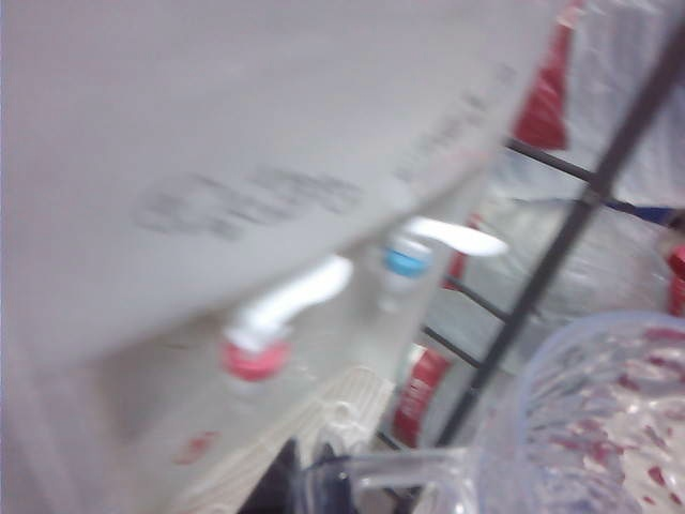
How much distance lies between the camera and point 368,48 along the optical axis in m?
0.15

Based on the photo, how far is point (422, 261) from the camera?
26.4 centimetres

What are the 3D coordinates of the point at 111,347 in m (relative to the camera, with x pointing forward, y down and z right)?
(0.142, 0.026, -0.070)

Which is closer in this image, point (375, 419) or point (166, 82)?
point (166, 82)

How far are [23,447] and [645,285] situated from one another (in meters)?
0.62

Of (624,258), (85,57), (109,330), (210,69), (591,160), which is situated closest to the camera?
(85,57)

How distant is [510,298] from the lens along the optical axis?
0.58 metres

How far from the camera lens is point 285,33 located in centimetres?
12.3

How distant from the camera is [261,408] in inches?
13.52

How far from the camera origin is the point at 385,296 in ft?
0.93

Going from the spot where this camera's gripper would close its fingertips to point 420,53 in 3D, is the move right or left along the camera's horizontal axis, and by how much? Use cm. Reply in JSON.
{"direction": "right", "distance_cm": 3.3}

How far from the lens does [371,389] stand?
0.42 meters

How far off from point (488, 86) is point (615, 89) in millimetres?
261

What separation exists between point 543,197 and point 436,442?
0.42 meters

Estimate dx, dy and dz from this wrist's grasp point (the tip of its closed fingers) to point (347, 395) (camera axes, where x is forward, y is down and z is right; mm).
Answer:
(320, 79, 6)

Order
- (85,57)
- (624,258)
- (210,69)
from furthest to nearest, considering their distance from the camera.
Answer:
(624,258) → (210,69) → (85,57)

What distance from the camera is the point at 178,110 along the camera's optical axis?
11.4cm

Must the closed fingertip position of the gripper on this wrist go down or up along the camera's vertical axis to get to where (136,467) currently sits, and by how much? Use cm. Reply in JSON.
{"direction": "down", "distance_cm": 7.3}

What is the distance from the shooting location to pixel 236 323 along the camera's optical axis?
0.19 m

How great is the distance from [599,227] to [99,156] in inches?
22.97

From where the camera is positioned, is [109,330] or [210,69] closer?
[210,69]

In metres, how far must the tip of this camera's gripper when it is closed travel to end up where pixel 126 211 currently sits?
0.07

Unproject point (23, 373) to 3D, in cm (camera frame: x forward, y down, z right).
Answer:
(12.6, 2.9, -8.5)

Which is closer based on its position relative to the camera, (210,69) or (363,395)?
(210,69)

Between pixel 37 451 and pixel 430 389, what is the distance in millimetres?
723

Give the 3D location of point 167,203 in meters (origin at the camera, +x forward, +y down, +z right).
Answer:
(0.127, -0.014, -0.048)

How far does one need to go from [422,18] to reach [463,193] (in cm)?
15.1
